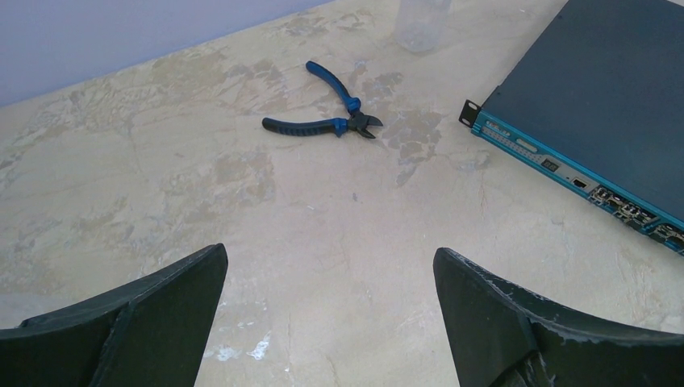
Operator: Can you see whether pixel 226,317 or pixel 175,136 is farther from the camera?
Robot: Pixel 175,136
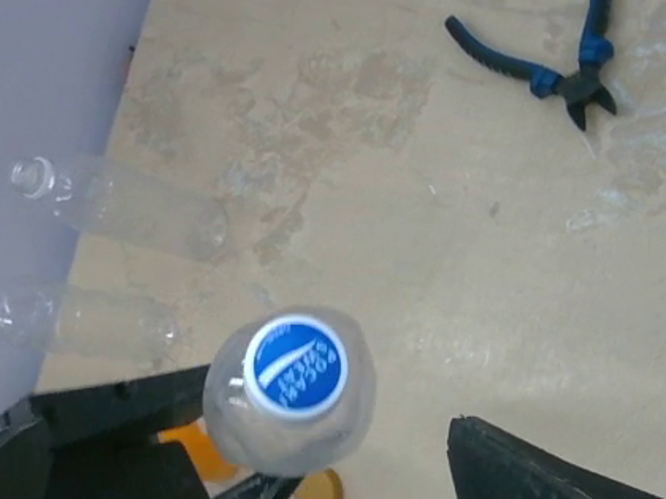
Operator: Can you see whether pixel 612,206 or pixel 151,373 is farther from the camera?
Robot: Pixel 151,373
